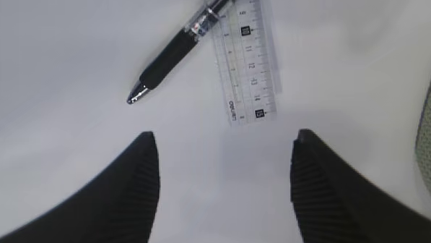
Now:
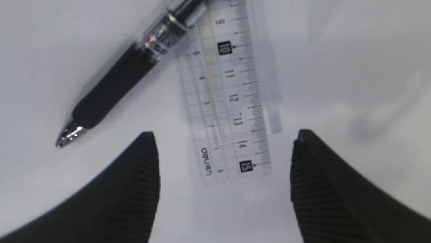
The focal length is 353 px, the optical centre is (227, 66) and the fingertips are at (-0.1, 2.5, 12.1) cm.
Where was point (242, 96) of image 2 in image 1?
[257, 64]
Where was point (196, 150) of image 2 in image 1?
[226, 102]
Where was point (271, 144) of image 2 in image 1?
[275, 100]
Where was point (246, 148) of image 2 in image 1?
[260, 101]
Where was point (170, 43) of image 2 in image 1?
[208, 28]
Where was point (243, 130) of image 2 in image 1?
[258, 88]
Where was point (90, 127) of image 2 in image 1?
[153, 88]
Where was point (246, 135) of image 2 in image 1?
[260, 91]
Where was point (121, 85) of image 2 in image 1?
[175, 57]
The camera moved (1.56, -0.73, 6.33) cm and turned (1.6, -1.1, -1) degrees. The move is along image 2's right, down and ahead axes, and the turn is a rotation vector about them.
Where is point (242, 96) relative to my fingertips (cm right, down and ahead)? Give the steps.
In image 1: (257, 64)
Lens distortion: small
With the camera's turn undone = (257, 64) rotated by (-1.6, 1.1, 1) degrees = (264, 74)
Shift in x = 264 - 242 = 22 px
Pixels from centre = 264 - 227 = 37 px
Depth = (focal length * move right - pixels from centre * move ahead) / shift = (353 * 1.56 - 37 * 6.33) / 22 = (550.68 - 234.21) / 22 = 316.47 / 22 = 14.4 cm
Right of the camera = (x - centre x) * depth / focal length = (242 - 227) * 14.4 / 353 = 0.6 cm
Down from the camera = (y - centre y) * depth / focal length = (96 - 66) * 14.4 / 353 = 1.2 cm
Offset = (right, down, depth) - fingertips = (0.6, 1.2, 14.4) - (-0.1, 2.5, 12.1) = (0.7, -1.3, 2.3) cm
Between the fingers? no
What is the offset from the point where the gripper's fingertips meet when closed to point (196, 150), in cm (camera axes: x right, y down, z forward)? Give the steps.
In image 1: (226, 102)
Lens distortion: small
With the camera's turn undone = (226, 102) rotated by (-1.6, 1.1, 1) degrees = (232, 112)
Shift in y = 112 - 150 = -38 px
Pixels from centre = 112 - 66 = 46 px
Depth = (focal length * move down - pixels from centre * move ahead) / shift = (353 * (-0.73) - 46 * 6.33) / (-38) = (-257.69 - 291.18) / (-38) = -548.87 / (-38) = 14.4 cm
Right of the camera = (x - centre x) * depth / focal length = (196 - 227) * 14.4 / 353 = -1.3 cm
Down from the camera = (y - centre y) * depth / focal length = (150 - 66) * 14.4 / 353 = 3.4 cm
Offset = (right, down, depth) - fingertips = (-1.3, 3.4, 14.4) - (-0.1, 2.5, 12.1) = (-1.2, 0.9, 2.3) cm
Between the fingers? no
